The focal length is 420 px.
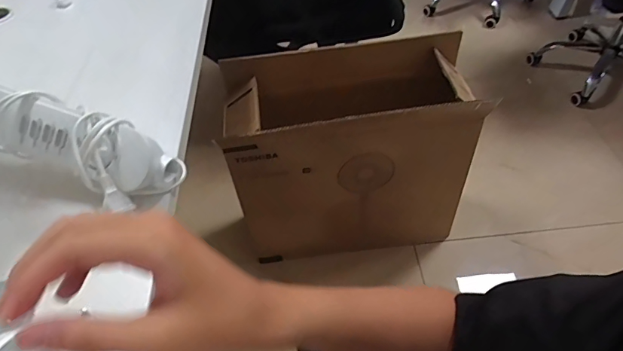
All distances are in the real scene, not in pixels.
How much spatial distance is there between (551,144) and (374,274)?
72.9 centimetres

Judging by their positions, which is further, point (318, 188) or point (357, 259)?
point (357, 259)

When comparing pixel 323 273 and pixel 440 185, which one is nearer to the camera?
pixel 440 185

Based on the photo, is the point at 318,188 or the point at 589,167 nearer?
the point at 318,188

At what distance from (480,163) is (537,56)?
1.584 ft

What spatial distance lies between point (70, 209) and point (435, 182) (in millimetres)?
853

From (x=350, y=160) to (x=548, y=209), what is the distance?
887 millimetres

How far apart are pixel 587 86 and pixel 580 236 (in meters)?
0.548

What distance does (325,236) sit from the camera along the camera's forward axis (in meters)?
1.230

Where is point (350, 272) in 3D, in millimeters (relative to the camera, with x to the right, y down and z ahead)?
(123, 303, 1323)

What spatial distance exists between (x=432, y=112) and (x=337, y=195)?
0.347 meters

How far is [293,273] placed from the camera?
1.309 m

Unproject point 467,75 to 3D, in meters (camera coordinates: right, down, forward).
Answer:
(0.650, -0.416, 1.763)

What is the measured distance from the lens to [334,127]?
2.859 ft

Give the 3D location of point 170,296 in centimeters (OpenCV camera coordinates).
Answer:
(-7.6, 6.5, 22.9)

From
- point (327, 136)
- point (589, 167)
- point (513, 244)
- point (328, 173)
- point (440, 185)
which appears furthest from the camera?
point (589, 167)

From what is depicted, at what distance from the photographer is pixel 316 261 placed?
4.258 ft

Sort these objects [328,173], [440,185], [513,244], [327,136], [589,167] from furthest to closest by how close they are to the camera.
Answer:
[589,167] → [513,244] → [440,185] → [328,173] → [327,136]

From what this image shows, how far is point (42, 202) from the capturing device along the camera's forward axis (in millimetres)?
533

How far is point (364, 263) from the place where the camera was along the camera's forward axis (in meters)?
1.303

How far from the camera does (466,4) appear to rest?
1.791 metres

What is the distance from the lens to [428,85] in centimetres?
108.0

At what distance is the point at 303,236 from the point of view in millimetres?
1220
